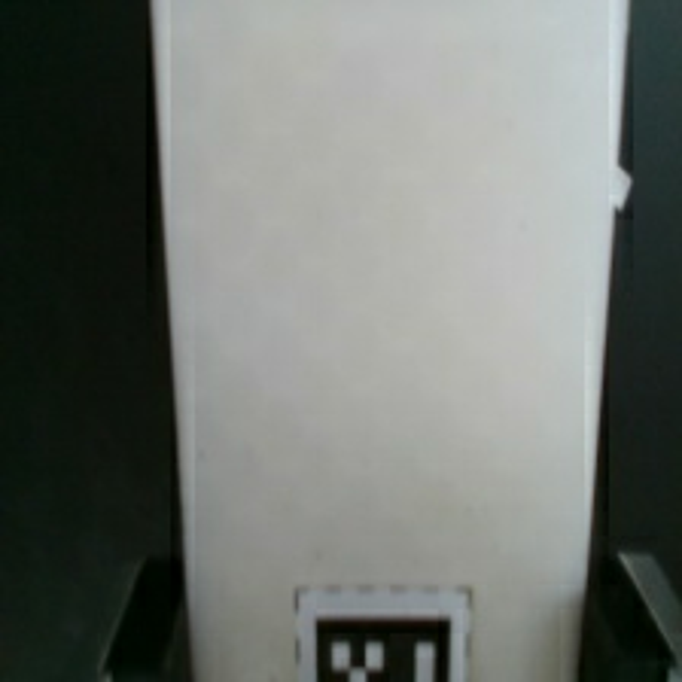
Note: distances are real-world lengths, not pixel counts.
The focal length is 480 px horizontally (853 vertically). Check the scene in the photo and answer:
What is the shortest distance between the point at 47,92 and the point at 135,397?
0.089 meters

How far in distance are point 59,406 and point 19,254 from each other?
0.046 metres

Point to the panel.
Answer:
(372, 305)

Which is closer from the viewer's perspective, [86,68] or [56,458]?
[86,68]

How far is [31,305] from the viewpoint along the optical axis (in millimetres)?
236

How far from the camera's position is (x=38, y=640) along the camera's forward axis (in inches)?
10.64

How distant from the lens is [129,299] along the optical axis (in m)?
0.236

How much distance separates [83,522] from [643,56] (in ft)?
1.008

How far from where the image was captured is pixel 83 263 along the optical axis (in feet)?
0.762

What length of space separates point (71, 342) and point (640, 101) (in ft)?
0.923

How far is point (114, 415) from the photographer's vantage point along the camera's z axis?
24.7 centimetres

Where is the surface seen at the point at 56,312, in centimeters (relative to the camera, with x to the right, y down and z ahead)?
(-14.2, -0.6, 23.6)

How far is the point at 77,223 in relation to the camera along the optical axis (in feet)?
0.751

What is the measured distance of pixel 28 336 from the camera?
0.238m

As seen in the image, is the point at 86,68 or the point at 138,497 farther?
the point at 138,497

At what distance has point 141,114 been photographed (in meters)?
0.221

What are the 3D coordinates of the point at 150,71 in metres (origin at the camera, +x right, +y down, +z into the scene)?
(-0.088, -0.067, 0.218)
